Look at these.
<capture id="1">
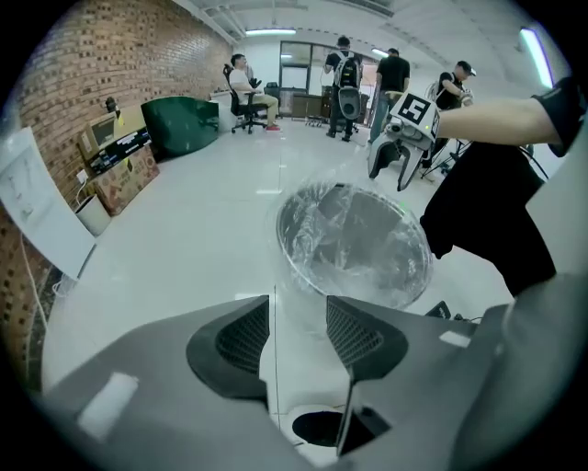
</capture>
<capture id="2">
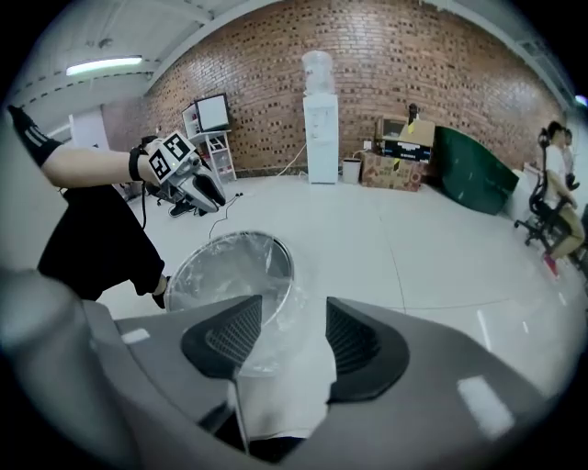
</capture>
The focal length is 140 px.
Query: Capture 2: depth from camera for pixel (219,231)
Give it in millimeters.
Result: Looking through the camera, pixel (219,231) is about 874 mm away.
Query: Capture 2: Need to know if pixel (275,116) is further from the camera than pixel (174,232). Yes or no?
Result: yes
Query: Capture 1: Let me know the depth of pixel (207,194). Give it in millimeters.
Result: The z-distance from the camera to pixel (207,194) is 722 mm.
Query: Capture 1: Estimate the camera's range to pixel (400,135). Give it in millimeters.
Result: Pixel (400,135) lies at roughly 207 mm from the camera.
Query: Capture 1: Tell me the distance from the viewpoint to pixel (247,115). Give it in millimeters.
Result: The distance between the lens and pixel (247,115) is 1814 mm.
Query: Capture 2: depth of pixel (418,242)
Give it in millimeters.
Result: Pixel (418,242) sits 600 mm from the camera.
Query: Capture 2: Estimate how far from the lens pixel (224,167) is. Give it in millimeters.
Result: By my estimate, pixel (224,167) is 1810 mm from the camera.
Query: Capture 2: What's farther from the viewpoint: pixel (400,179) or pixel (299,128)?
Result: Between pixel (400,179) and pixel (299,128), the object deeper in the scene is pixel (299,128).
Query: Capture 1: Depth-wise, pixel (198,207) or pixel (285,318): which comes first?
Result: Between pixel (198,207) and pixel (285,318), the one more in the foreground is pixel (285,318).
